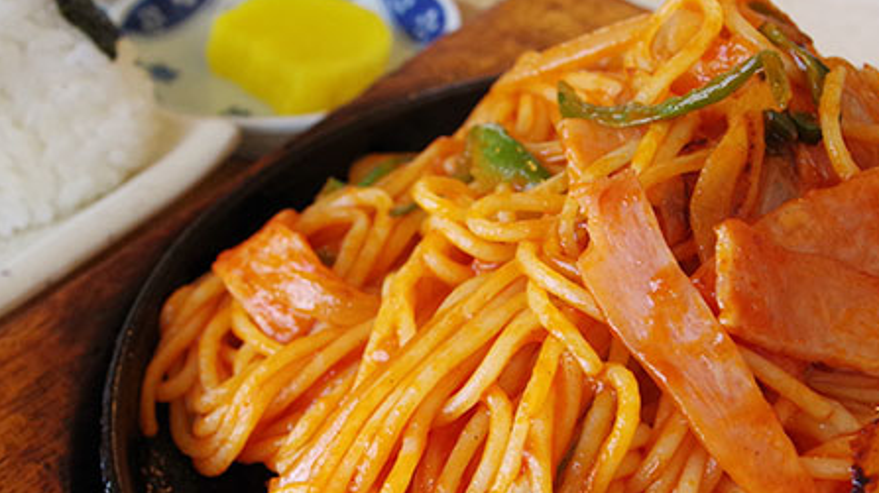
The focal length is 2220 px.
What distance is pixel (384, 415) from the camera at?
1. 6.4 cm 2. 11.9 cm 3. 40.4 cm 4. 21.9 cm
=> 3
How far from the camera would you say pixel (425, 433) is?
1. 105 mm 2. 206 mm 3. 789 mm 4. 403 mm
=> 4
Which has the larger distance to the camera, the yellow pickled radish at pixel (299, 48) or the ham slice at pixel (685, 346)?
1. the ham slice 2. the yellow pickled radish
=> 2
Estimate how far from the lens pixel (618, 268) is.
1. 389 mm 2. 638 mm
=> 1
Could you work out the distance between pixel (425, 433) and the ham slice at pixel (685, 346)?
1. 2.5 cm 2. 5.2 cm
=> 2
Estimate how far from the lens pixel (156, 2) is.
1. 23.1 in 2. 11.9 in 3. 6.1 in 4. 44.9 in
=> 1
